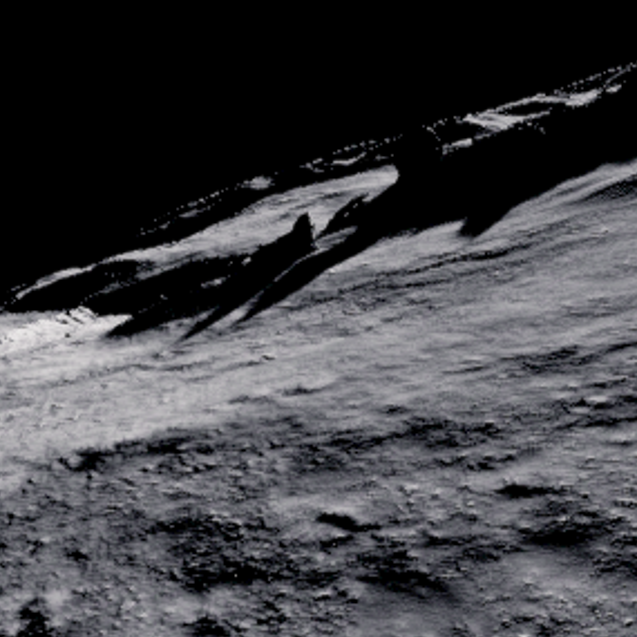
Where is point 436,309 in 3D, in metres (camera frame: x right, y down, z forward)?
(3.14, -0.16, 20.18)

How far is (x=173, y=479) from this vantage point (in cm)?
1287

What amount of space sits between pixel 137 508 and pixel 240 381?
23.4 ft

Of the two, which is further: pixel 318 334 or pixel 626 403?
pixel 318 334

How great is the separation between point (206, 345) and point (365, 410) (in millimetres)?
13823

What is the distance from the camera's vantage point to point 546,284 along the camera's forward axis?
61.0ft

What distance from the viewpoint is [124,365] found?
2687 cm

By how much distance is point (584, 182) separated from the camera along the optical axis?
3247cm

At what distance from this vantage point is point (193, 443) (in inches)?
574

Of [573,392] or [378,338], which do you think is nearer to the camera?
[573,392]

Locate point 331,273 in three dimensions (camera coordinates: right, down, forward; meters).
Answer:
(0.44, -1.90, 33.00)

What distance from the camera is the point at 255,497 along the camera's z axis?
11.1 meters

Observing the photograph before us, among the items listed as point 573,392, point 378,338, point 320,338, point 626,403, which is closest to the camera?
point 626,403

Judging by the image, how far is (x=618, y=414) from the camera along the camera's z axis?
10.1 m

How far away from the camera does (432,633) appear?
22.7 ft

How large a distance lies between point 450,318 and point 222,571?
434 inches

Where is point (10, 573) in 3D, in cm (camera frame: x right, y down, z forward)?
(-505, 418, 1095)

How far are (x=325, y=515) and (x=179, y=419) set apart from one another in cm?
768

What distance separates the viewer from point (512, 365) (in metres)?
13.4

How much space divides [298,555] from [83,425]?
11.4 m

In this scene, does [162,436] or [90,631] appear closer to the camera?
[90,631]

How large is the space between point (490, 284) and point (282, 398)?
25.7ft

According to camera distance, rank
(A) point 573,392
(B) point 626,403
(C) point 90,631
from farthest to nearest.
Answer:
(A) point 573,392 → (B) point 626,403 → (C) point 90,631
